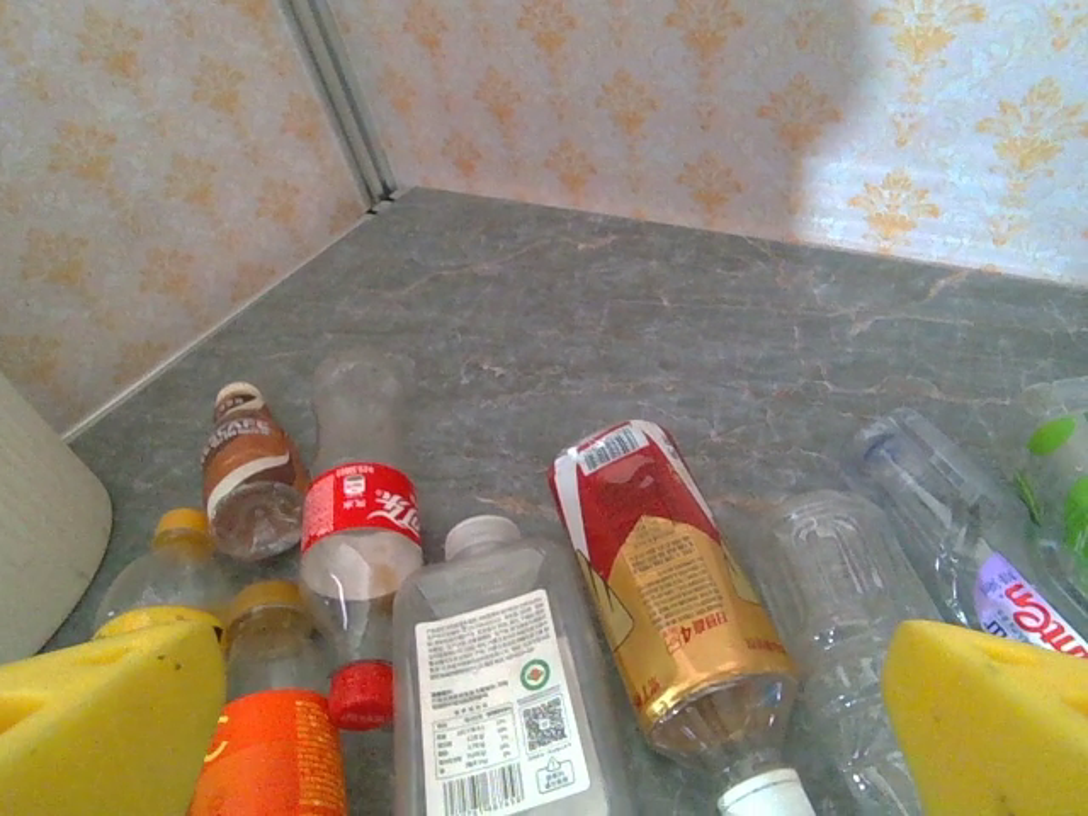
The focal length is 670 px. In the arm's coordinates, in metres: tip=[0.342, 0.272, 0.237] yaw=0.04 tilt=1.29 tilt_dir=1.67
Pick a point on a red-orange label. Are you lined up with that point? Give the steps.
Red-orange label: at (364, 493)
Where the gripper would land if it went straight down: below the image
Gap right in the image: about -0.131 m
Gap up in the image: about 0.177 m
Image right, in the arm's axes = (cos(yaw), sin(yaw)) = (cos(0.04), sin(0.04)) = (0.999, 0.040)
Image up, in the arm's axes = (-sin(yaw), cos(yaw)) = (-0.040, 0.999)
Move = gap right * image right + gap up * image up = -0.131 * (0.999, 0.040) + 0.177 * (-0.040, 0.999) = (-0.138, 0.172) m
Goal = tip + move = (0.342, 0.272) + (-0.138, 0.172) = (0.204, 0.444) m
Length of the move = sqrt((-0.138)^2 + 0.172^2) = 0.221 m
Lined up (within 0.02 m)? 0.221 >= 0.02, so no
